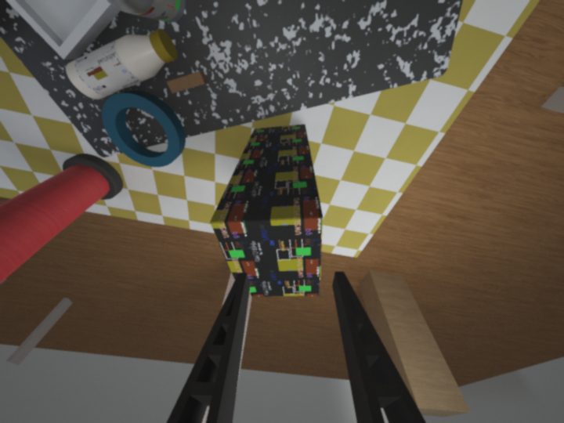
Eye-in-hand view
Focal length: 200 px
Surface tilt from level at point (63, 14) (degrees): 0°
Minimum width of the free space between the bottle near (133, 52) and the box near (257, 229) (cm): 13 cm
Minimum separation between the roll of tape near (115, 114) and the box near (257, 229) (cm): 12 cm
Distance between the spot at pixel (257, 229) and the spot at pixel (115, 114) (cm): 31 cm
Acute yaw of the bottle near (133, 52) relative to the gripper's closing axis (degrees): 15°
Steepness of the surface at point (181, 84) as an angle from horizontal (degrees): 0°
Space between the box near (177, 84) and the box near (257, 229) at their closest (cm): 9 cm
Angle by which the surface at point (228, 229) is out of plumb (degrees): 90°
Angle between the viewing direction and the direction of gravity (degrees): 39°
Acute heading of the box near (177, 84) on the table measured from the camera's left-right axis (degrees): 13°
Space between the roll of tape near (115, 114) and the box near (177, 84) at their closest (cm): 3 cm
